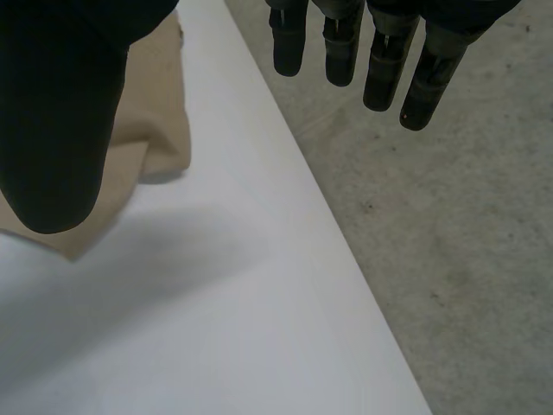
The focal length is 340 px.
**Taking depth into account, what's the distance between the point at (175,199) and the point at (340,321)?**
Approximately 32.8 centimeters.

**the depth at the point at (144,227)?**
Approximately 32.2 centimeters.

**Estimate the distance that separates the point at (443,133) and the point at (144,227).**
Approximately 52.3 centimeters.

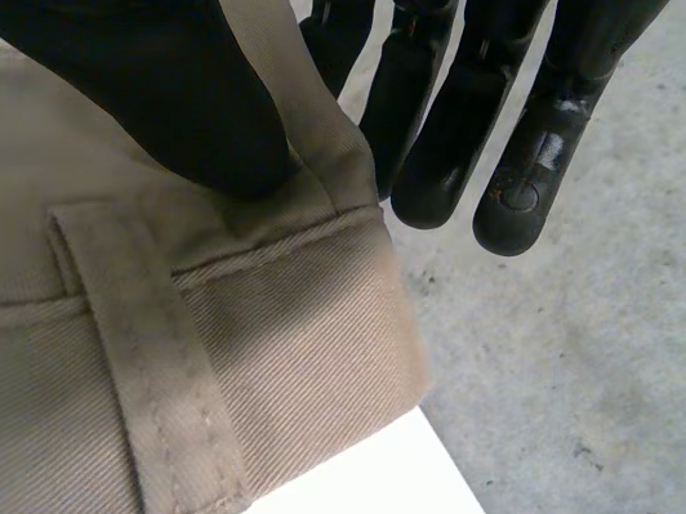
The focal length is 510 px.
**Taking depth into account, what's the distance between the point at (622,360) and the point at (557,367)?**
Approximately 5.4 centimeters.

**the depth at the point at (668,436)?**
Approximately 43.3 centimeters.

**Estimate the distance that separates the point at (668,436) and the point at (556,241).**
Approximately 19.0 centimeters.

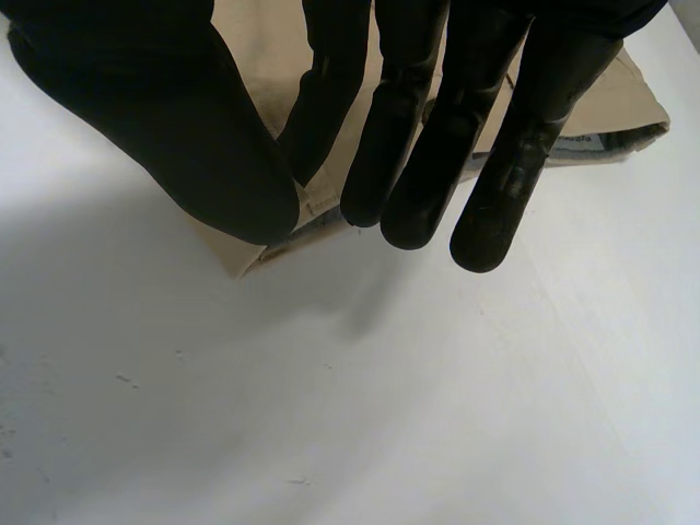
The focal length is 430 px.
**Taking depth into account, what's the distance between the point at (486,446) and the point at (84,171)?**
Approximately 19.7 centimeters.

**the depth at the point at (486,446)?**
Approximately 18.8 centimeters.

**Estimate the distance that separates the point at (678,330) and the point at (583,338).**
Approximately 10.5 centimeters.

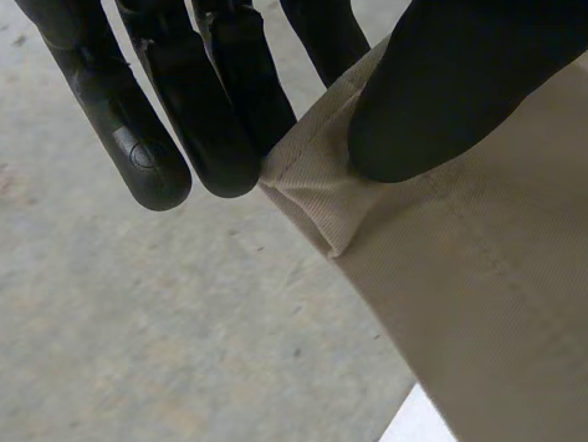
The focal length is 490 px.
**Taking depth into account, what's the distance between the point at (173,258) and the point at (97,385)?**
Approximately 12.5 centimeters.

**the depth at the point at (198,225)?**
Approximately 44.7 centimeters.

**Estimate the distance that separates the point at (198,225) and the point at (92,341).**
Approximately 13.6 centimeters.

